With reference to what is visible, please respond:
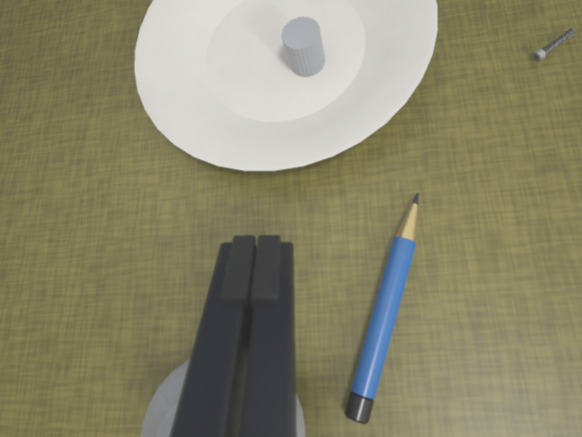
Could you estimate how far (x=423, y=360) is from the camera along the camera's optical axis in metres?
0.201

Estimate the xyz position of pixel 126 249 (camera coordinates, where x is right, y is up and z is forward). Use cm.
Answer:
(-9.6, -1.8, 25.0)

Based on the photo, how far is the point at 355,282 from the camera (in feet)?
0.716

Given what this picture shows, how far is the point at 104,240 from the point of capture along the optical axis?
0.255 meters

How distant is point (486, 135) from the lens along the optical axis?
228 millimetres

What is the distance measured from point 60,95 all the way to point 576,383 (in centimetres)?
34.5

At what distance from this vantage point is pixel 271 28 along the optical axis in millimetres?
273

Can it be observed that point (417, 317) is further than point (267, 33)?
No

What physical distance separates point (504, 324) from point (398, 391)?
5.9 cm

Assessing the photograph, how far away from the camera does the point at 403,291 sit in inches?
8.10

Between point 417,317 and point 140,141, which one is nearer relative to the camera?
point 417,317

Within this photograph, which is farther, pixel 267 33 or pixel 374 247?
pixel 267 33

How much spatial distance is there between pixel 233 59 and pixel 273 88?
0.037m

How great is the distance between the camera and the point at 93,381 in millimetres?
230

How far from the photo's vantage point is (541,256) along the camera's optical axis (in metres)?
0.205

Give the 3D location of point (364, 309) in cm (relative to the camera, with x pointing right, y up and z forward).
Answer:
(3.7, -4.6, 21.3)

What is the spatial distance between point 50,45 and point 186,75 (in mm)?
126
